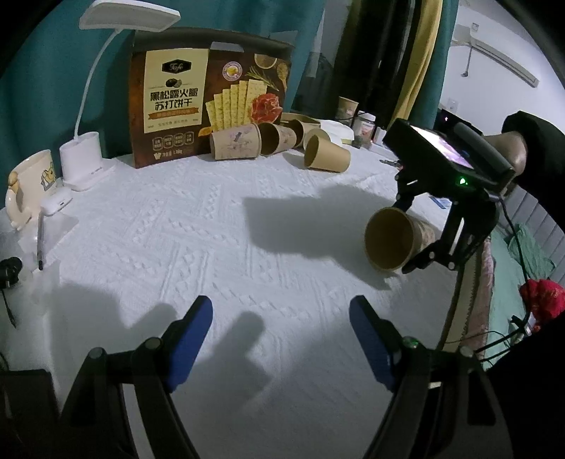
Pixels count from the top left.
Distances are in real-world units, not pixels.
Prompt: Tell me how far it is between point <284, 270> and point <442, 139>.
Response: About 197 millimetres

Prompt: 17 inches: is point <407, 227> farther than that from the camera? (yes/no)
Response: No

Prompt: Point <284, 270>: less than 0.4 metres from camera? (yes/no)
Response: Yes

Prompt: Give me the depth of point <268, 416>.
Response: About 116 millimetres

